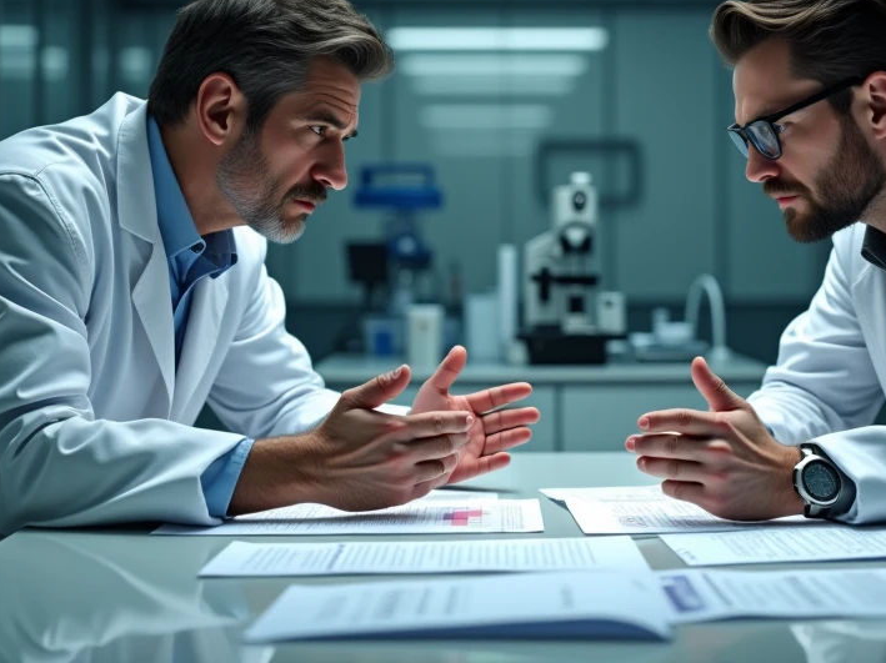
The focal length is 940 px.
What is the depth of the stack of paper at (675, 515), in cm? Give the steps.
Edge pixels: (573, 520), (810, 520)
Actual span: about 27.9 cm
Apparent span = 810 - 573 = 237 px
Distance from the camera = focal length * actual span / apparent span = 940 * 27.9 / 237 = 110.7 cm
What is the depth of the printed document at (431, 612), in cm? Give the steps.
Edge pixels: (269, 607), (667, 604)
Actual span: about 29.8 cm
Apparent span = sqrt((667 - 269)^2 + (607 - 604)^2) = 398 px
Distance from the camera = focal length * actual span / apparent span = 940 * 29.8 / 398 = 70.4 cm
